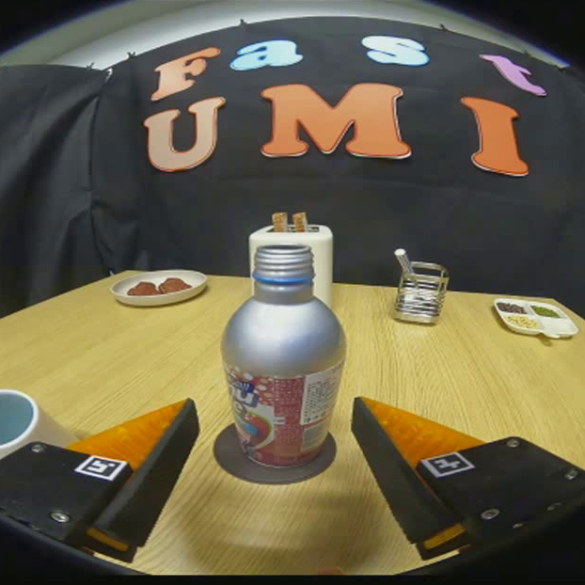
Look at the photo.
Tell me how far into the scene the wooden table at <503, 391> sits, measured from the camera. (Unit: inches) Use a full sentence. Measured from the camera, the wooden table at <503, 391> is 9.6 in away.
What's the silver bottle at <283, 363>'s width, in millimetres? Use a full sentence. The silver bottle at <283, 363> has a width of 67 mm.
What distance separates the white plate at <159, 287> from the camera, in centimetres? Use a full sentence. From where the picture was taken, the white plate at <159, 287> is about 65.4 cm away.
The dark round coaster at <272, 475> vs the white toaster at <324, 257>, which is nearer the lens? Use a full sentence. Between the white toaster at <324, 257> and the dark round coaster at <272, 475>, the nearer to the camera turns out to be the dark round coaster.
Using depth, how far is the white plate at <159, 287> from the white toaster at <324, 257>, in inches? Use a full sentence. In the real scene, the white plate at <159, 287> and the white toaster at <324, 257> are separated by 15.3 in, point to point.
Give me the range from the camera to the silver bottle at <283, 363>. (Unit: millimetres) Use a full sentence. Measured from the camera, the silver bottle at <283, 363> is 149 mm away.
